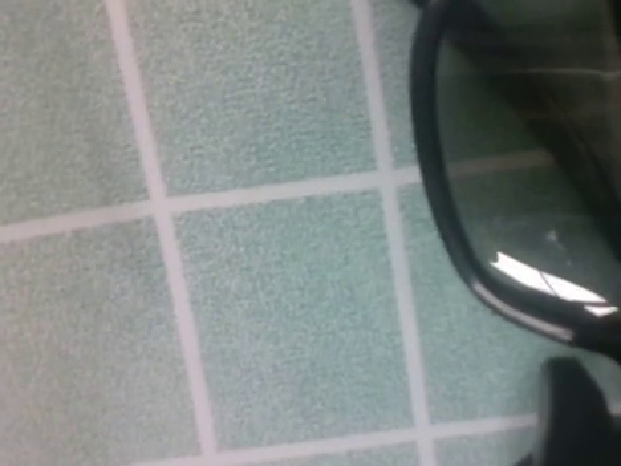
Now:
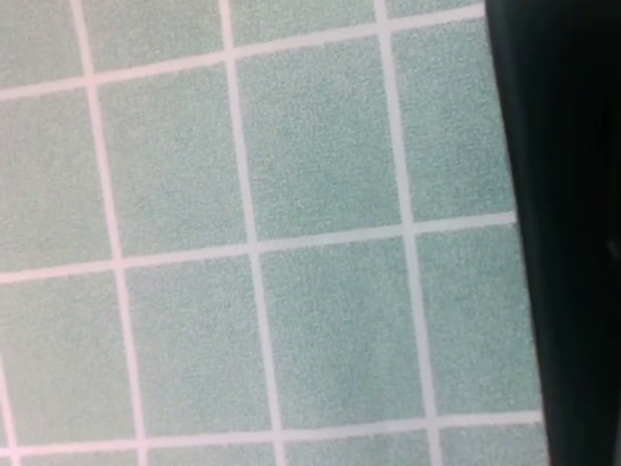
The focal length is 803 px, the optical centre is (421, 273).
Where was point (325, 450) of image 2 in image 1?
out of view
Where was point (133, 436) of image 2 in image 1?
out of view
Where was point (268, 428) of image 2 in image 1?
out of view
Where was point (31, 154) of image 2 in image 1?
out of view
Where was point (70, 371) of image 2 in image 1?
out of view
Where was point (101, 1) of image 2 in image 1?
out of view
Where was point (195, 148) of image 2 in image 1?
out of view
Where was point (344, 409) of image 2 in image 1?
out of view
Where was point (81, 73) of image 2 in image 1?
out of view
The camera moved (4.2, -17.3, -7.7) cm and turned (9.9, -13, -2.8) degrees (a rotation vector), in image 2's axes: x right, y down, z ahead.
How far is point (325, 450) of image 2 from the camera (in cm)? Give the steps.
Same point in image 1: out of view, so can't triangulate
Estimated depth ≈ 21.5 cm
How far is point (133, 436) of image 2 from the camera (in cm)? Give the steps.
Same point in image 1: out of view, so can't triangulate
Estimated depth ≈ 22.5 cm
